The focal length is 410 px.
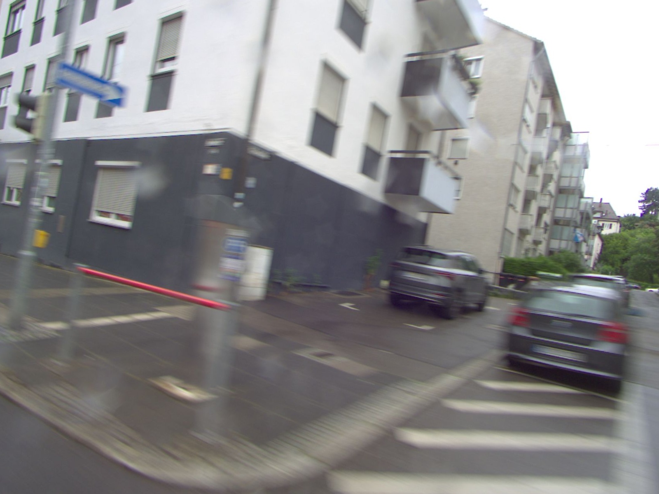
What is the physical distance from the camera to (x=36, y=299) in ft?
22.5

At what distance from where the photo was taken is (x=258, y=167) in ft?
28.1

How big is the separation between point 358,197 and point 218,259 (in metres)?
8.31

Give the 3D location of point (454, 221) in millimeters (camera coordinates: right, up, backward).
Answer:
(8294, 1624, -26786)

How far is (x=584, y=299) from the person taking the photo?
5.71m

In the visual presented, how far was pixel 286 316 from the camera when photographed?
773 centimetres

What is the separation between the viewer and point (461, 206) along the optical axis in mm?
26624

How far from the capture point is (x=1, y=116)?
53.3 feet

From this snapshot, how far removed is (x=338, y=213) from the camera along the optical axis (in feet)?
36.0

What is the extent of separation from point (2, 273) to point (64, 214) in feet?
9.27

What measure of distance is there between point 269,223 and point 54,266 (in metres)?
7.14

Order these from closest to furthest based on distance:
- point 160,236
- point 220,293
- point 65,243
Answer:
point 220,293
point 160,236
point 65,243

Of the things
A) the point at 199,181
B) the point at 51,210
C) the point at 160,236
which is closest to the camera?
the point at 199,181

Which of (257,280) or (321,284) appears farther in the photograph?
(321,284)

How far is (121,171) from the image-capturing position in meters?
10.2

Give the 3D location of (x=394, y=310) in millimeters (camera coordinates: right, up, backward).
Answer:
(1625, -1530, -10111)

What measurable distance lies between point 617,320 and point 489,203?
70.2 ft

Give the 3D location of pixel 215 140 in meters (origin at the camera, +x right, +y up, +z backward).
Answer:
(-2.23, 2.00, -8.06)

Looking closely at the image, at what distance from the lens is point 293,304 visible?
29.2 feet

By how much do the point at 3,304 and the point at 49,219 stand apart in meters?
7.08

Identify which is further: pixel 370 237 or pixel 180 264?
pixel 370 237

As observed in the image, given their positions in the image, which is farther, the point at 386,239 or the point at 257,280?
the point at 386,239

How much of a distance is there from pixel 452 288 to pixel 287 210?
165 inches
